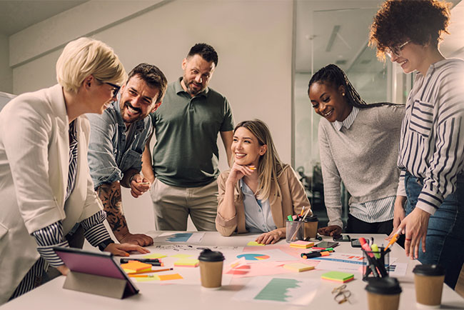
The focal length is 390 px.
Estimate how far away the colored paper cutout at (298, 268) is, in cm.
126.8
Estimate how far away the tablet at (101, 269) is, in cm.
102.1
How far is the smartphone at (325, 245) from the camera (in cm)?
162.5
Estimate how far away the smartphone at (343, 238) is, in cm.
177.6
